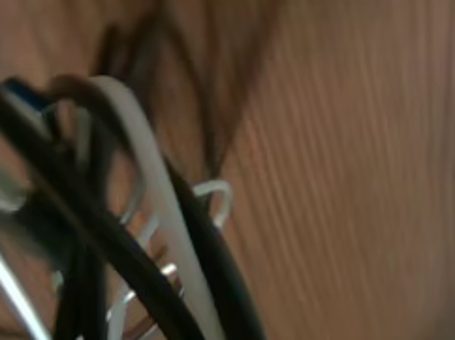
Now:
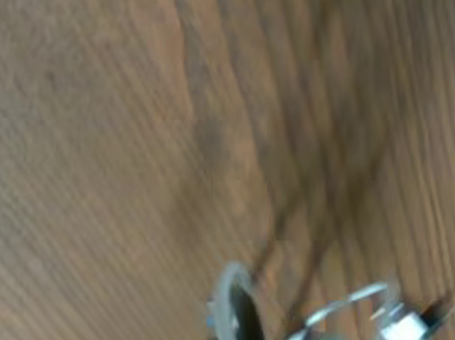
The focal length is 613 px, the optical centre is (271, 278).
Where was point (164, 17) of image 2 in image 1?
out of view
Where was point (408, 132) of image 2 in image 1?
[220, 50]
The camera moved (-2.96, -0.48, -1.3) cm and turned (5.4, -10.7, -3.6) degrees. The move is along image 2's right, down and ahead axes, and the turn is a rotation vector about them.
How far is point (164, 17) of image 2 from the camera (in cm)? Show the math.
Match in image 1: out of view, so can't triangulate
Estimated depth ≈ 20.9 cm
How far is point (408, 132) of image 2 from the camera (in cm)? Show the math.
Match in image 1: (220, 50)
Lens distortion: small
Without the rotation = (220, 50) rotated by (-5.4, 10.7, 3.6) degrees = (347, 114)
Parallax in x = 347 - 408 = -61 px
Pixels from centre = 347 - 271 = 76 px
Depth = (focal length * move right - pixels from centre * move ahead) / parallax = (613 * (-2.96) - 76 * (-1.3)) / (-61) = (-1814.48 - (-98.8)) / (-61) = -1715.68 / (-61) = 28.1 cm
